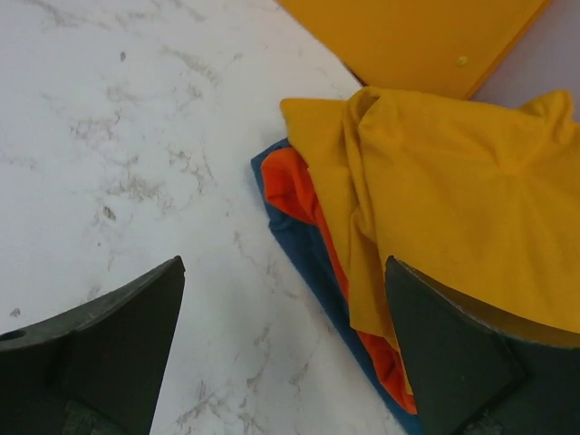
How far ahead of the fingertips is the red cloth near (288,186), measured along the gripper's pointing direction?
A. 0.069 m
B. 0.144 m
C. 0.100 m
C
